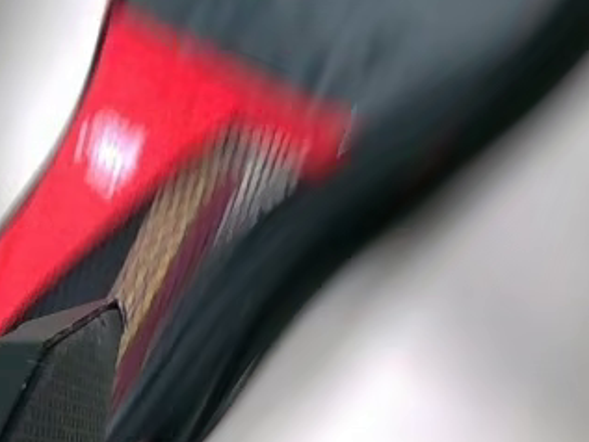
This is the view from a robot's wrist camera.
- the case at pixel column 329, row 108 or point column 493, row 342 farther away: the case at pixel column 329, row 108
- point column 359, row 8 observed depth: 21.8cm
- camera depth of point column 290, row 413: 19.0cm
